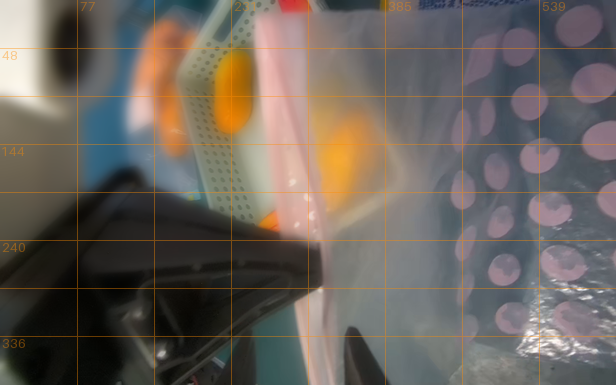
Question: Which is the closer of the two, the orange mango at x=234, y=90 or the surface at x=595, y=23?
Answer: I'd say the surface at x=595, y=23.

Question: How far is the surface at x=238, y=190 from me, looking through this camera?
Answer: I'd say 0.437 meters.

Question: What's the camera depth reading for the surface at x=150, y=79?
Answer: Looks like 0.462 meters.

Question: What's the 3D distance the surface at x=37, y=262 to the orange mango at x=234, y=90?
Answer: Roughly 0.392 meters in a straight line.

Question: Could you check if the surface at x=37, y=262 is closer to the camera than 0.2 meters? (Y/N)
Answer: Y

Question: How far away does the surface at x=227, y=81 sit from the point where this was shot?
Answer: The surface at x=227, y=81 sits about 0.429 meters away.

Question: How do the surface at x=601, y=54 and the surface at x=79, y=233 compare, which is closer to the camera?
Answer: The surface at x=79, y=233 is the nearer one.

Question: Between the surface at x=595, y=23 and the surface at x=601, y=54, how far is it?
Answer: 0.023 meters or so.

